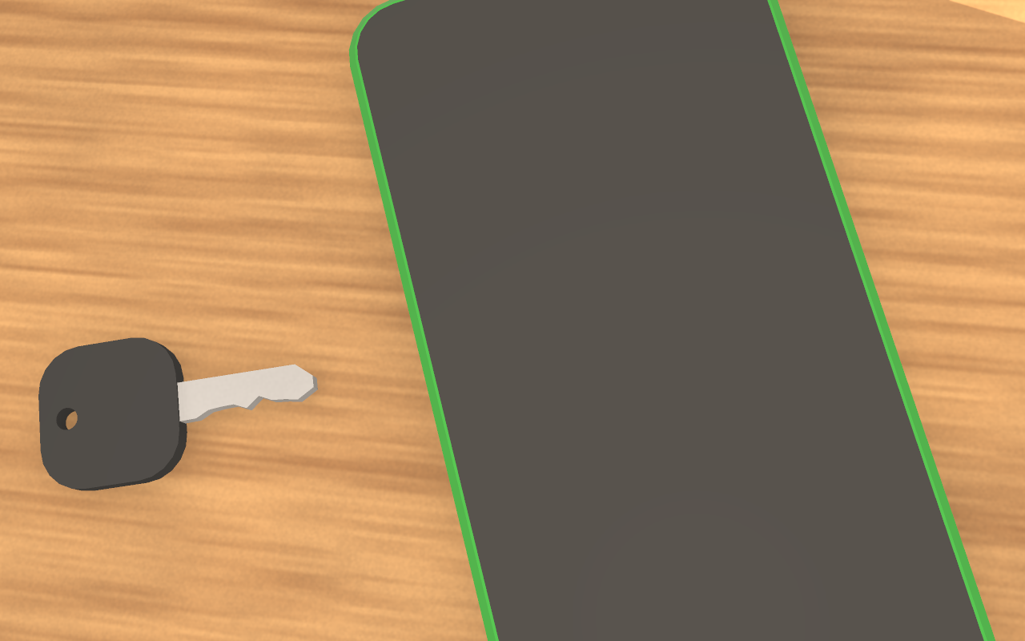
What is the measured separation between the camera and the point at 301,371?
0.225m

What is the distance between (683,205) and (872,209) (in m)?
0.033

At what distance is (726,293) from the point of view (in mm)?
212

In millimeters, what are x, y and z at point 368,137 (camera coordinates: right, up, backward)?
(-26, 33, -229)

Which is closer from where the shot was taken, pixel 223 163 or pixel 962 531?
pixel 962 531

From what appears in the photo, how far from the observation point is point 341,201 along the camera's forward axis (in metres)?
0.235

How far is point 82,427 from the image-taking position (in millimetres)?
228

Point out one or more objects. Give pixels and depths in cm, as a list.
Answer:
- key (138, 409): 22.7 cm

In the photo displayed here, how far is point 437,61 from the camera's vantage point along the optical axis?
22.9 cm

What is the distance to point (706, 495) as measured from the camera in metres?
0.205

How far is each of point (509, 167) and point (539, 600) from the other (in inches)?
2.90

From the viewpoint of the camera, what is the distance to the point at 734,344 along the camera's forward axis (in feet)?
0.690

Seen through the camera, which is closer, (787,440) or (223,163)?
(787,440)

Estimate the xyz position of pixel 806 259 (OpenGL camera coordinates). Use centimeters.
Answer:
(4.9, 1.0, -21.2)

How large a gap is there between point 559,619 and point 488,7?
0.108m

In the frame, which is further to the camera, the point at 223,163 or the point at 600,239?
the point at 223,163

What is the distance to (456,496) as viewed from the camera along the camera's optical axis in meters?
0.212

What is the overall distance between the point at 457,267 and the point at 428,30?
0.147 ft
